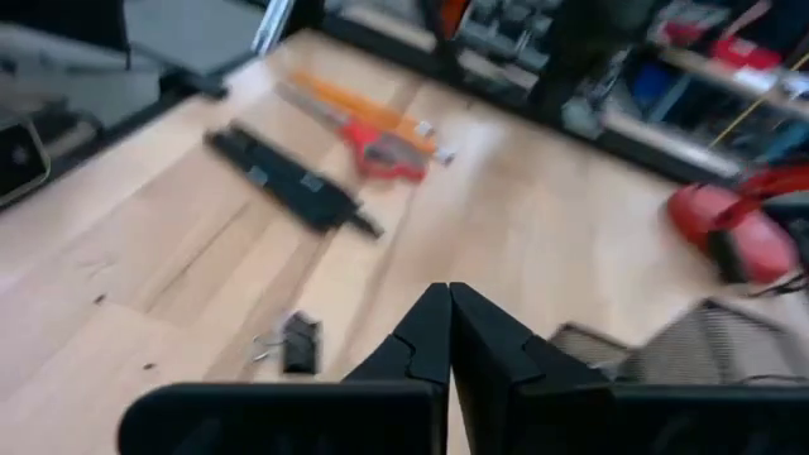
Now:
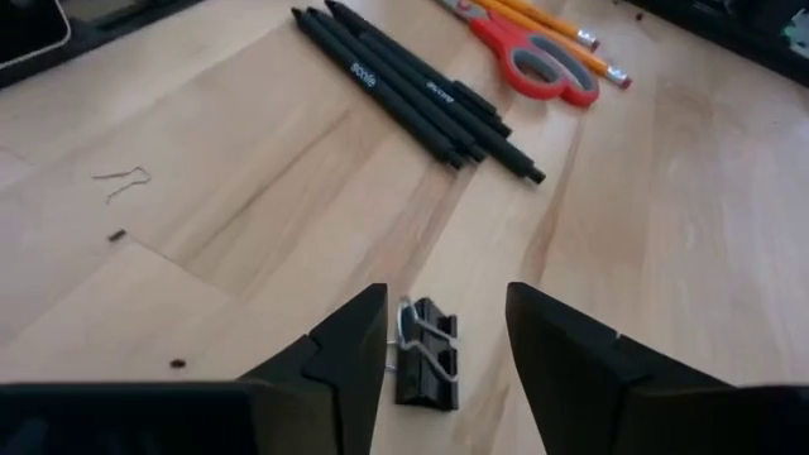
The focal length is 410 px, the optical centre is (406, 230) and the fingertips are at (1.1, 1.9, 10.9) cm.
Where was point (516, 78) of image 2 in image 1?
[366, 166]
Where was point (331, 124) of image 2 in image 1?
[236, 212]
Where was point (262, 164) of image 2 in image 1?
[190, 244]
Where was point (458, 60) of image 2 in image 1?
[328, 155]
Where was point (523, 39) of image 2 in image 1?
[374, 137]
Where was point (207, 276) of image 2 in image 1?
[162, 317]
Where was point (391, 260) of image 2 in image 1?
[278, 296]
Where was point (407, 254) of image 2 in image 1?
[290, 290]
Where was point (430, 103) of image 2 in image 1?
[305, 191]
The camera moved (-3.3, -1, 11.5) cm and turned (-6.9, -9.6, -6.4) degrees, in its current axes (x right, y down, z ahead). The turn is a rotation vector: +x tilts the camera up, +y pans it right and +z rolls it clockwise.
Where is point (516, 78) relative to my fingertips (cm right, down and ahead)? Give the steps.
Match in image 1: (366, 166)
Lens distortion: small
Corrected for the turn = (366, 166) rotated by (6.9, 9.6, 6.4) degrees = (445, 114)
Disparity in x = 445 - 516 = -71 px
Pixels from centre = 445 - 406 = 39 px
Depth = (focal length · move right - pixels from centre · move ahead) / disparity = (410 · (-3.3) - 39 · 11.5) / (-71) = (-1353 - 448.5) / (-71) = -1801.5 / (-71) = 25.4 cm
Right of the camera = (x - centre x) · depth / focal length = (516 - 406) · 25.4 / 410 = 6.8 cm
Down from the camera = (y - centre y) · depth / focal length = (78 - 230) · 25.4 / 410 = -9.4 cm
From the fingertips = (right, down, depth) - fingertips = (6.8, -9.4, 25.4) - (1.1, 1.9, 10.9) = (5.7, -11.3, 14.5) cm
Would the fingertips close on that exact spot? no
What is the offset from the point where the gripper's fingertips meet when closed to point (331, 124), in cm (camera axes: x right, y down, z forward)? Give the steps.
Match in image 1: (236, 212)
Lens distortion: small
Corrected for the turn = (236, 212) rotated by (6.9, 9.6, 6.4) degrees = (316, 150)
Disparity in y = 150 - 124 = 26 px
Pixels from centre = 150 - 230 = -80 px
Depth = (focal length · move down - pixels from centre · move ahead) / disparity = (410 · (-1) - (-80) · 11.5) / 26 = (-410 - (-920)) / 26 = 510 / 26 = 19.6 cm
Right of the camera = (x - centre x) · depth / focal length = (331 - 406) · 19.6 / 410 = -3.6 cm
Down from the camera = (y - centre y) · depth / focal length = (124 - 230) · 19.6 / 410 = -5.1 cm
From the fingertips = (right, down, depth) - fingertips = (-3.6, -5.1, 19.6) - (1.1, 1.9, 10.9) = (-4.7, -7.0, 8.7) cm
Would the fingertips close on that exact spot? no
